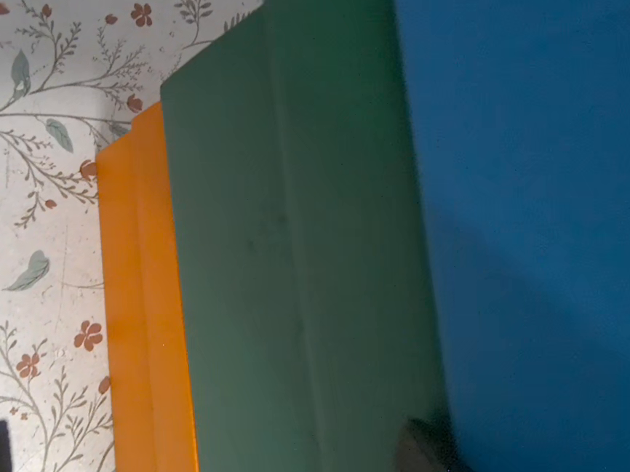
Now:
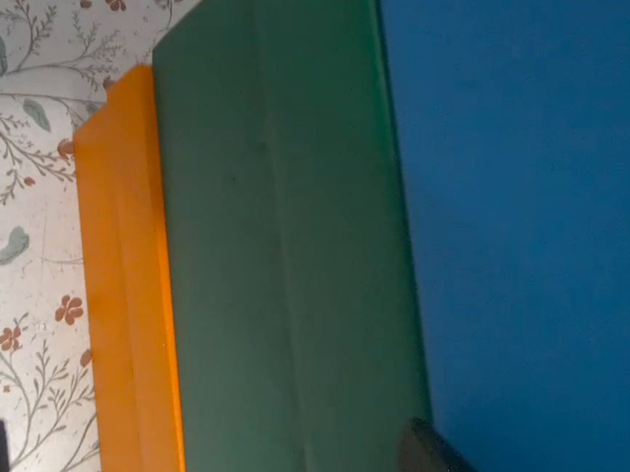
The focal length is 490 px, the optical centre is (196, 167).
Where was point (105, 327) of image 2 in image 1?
[124, 354]
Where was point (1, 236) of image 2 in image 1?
[22, 260]
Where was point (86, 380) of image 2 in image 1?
[104, 407]
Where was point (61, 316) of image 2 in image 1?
[80, 341]
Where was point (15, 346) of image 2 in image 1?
[34, 373]
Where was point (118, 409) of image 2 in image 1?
[135, 438]
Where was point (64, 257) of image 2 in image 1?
[84, 282]
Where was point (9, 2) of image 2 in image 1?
[33, 19]
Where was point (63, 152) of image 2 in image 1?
[85, 173]
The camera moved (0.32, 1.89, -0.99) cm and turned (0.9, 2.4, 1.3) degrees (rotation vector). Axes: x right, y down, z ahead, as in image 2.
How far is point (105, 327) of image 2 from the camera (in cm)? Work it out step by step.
Match in image 1: (124, 354)
Lens distortion: small, but non-square pixels can throw off triangulation
Estimated depth: about 27.6 cm
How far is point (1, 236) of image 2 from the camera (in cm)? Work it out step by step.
Match in image 1: (22, 260)
Lens distortion: small, but non-square pixels can throw off triangulation
Estimated depth: about 28.5 cm
